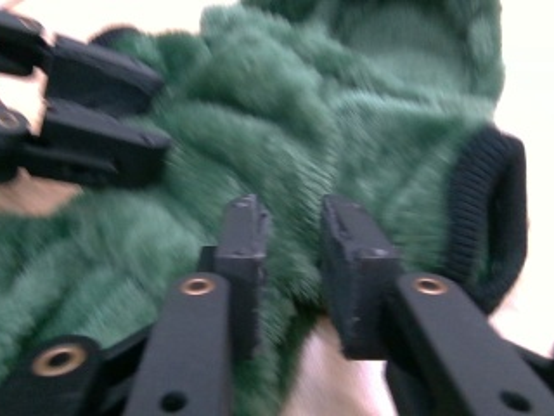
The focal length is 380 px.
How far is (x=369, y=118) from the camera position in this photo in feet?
0.364

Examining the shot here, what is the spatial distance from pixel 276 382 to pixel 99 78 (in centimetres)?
11.7

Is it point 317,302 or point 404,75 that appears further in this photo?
point 404,75

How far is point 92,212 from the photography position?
10.8cm

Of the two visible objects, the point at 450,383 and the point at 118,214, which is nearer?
the point at 450,383

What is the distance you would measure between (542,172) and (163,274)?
136mm

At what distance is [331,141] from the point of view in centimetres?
10.7

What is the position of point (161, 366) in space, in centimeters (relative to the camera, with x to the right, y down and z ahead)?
(-1.6, 2.2, 5.1)

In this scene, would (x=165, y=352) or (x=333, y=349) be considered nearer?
(x=165, y=352)

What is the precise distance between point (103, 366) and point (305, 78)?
0.309 ft

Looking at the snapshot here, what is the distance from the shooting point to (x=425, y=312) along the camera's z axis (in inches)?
2.44

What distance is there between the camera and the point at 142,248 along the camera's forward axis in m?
0.100

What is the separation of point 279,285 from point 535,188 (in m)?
0.102

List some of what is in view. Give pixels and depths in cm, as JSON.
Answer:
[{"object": "fleece", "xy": [328, 85], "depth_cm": 12.3}]

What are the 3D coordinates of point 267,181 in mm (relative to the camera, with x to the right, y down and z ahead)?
(-3, -8, 106)

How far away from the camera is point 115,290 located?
3.96 inches

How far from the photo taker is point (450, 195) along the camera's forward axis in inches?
3.78

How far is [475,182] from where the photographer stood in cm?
9.6
